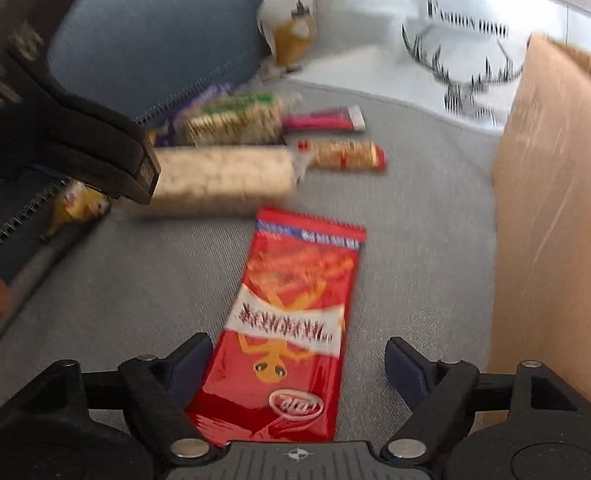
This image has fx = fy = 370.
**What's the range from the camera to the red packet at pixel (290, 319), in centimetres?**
16.1cm

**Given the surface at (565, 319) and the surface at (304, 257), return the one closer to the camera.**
the surface at (565, 319)

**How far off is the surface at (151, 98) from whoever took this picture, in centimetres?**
28.3cm

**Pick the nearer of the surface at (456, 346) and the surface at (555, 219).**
the surface at (555, 219)

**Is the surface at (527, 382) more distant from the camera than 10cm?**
no

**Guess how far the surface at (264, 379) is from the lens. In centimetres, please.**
14.1cm

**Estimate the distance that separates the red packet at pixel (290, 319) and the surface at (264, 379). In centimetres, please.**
3.1cm

